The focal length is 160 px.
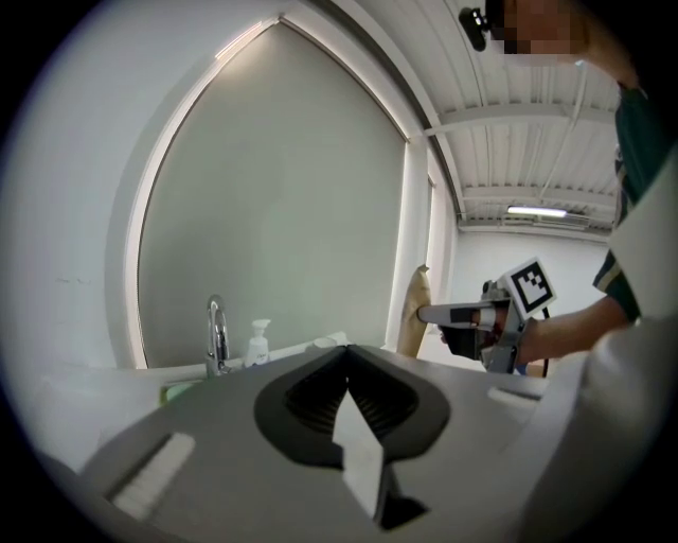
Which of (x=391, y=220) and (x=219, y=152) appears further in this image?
(x=391, y=220)

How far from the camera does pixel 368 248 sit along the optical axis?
102.1cm

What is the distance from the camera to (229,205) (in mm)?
436

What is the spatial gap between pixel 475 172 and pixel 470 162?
0.948ft

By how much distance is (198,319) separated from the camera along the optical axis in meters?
0.39

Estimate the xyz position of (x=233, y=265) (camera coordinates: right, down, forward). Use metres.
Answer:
(-0.353, -0.015, 0.470)

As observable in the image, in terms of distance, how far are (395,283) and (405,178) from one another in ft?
3.39

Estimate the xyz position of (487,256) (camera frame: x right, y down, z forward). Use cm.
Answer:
(374.3, -35.9, 320.4)

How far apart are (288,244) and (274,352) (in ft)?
1.31

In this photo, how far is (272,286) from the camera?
22.87 inches

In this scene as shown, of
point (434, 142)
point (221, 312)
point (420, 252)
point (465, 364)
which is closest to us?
point (221, 312)

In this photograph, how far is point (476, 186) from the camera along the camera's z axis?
7.409 feet

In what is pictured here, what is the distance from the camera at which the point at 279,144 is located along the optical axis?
0.52m

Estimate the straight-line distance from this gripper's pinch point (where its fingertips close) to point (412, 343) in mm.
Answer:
169

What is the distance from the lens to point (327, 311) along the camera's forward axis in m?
0.81

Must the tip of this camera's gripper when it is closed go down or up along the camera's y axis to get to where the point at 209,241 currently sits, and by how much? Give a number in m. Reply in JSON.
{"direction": "up", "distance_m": 0.142}

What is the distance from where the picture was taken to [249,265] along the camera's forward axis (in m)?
0.51

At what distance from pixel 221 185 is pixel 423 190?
1.56 metres

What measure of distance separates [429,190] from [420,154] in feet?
2.71

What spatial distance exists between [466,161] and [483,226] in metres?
2.31

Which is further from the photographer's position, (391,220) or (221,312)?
(391,220)

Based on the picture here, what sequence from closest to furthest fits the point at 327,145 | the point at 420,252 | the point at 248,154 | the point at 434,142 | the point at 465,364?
the point at 248,154 → the point at 327,145 → the point at 465,364 → the point at 420,252 → the point at 434,142

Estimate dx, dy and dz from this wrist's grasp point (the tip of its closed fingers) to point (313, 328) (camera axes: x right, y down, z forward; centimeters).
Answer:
(-14.2, 22.9, 63.4)

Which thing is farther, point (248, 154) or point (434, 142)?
point (434, 142)

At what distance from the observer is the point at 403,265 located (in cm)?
135.3

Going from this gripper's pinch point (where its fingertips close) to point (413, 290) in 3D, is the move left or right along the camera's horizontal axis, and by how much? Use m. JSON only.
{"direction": "right", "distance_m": 0.106}

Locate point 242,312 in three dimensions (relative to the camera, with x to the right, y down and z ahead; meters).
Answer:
(-0.345, 0.148, 0.498)
